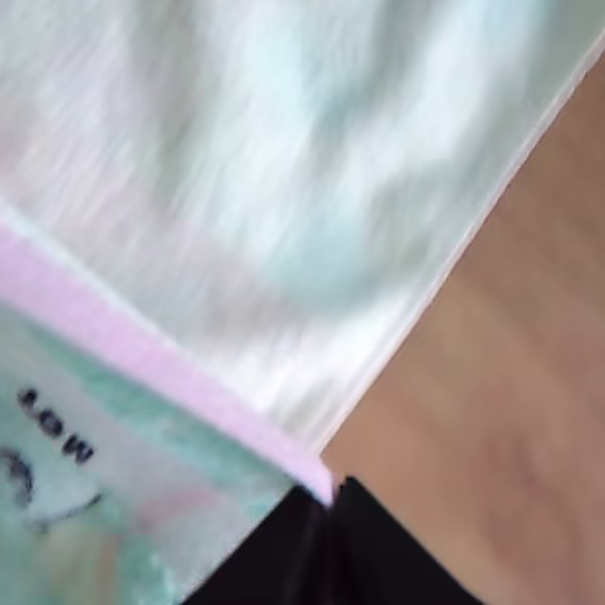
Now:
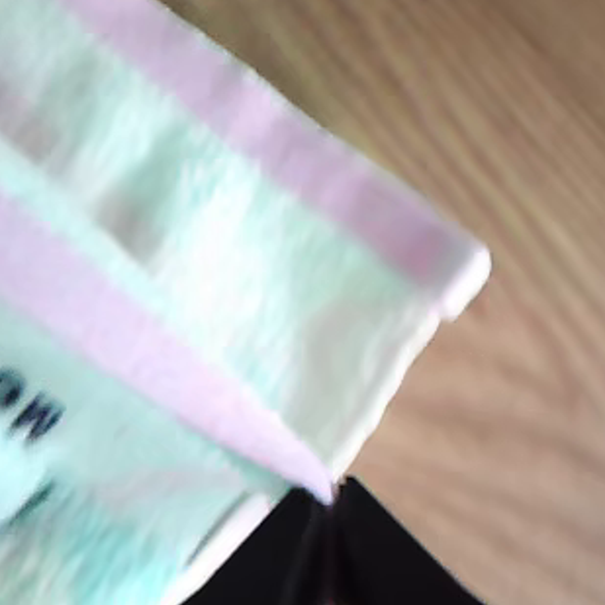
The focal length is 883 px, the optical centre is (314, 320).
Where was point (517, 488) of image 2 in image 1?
out of view
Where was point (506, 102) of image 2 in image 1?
out of view
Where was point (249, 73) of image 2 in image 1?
out of view
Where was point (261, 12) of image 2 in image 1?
out of view
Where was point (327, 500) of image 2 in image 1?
on the gripper
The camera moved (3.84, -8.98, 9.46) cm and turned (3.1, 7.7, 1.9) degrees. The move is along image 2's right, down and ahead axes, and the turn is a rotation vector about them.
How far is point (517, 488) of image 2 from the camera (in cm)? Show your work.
Same point in image 1: out of view, so can't triangulate
Depth ≈ 16.6 cm
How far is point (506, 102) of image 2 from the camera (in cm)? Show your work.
Same point in image 1: out of view, so can't triangulate
Depth ≈ 17.6 cm
